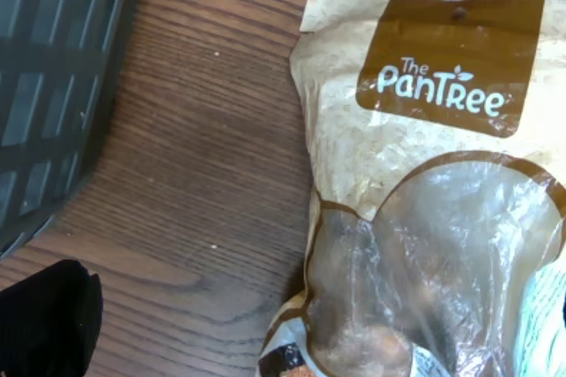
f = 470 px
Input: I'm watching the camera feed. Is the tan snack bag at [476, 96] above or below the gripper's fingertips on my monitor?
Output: above
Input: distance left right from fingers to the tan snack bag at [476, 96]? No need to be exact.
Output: right 7 centimeters
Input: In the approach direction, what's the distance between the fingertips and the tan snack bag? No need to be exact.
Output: ~11 centimeters
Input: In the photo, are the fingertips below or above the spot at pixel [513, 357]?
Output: above
